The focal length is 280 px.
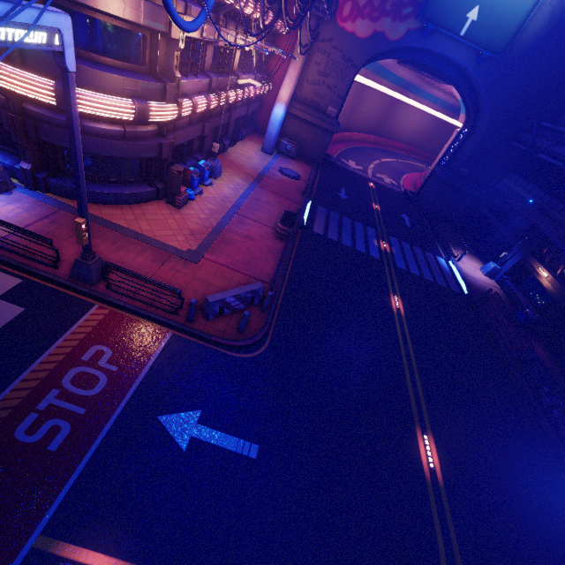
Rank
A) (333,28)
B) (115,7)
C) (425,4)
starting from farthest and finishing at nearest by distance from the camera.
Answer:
(333,28) > (425,4) > (115,7)

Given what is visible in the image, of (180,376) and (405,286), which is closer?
(180,376)

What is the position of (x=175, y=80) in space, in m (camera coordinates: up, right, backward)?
(8.56, -4.55, -11.99)

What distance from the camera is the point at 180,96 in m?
13.6

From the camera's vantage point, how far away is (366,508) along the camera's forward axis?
7871 mm

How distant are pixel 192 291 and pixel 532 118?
1283 inches

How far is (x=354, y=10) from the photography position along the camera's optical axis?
2284 cm

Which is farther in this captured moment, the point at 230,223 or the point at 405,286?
the point at 405,286

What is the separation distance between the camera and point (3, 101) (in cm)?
1040

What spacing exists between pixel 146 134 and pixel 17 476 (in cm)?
1284

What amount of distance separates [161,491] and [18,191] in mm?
13160

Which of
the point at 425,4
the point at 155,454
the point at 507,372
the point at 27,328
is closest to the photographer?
the point at 155,454

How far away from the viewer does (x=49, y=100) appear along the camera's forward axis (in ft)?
31.9

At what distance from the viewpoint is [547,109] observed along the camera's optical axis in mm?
24312

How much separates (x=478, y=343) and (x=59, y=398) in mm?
18799

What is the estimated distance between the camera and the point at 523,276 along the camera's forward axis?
2153cm

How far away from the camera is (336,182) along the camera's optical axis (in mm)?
28594

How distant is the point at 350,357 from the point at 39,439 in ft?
32.7

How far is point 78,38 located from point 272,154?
18692 millimetres

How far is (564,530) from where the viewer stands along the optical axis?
9.43 m

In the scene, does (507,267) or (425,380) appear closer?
(425,380)

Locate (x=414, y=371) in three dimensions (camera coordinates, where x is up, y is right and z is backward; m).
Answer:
(-3.93, 5.84, -12.50)

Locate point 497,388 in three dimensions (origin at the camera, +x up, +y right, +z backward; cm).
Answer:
(-511, 1033, -1358)
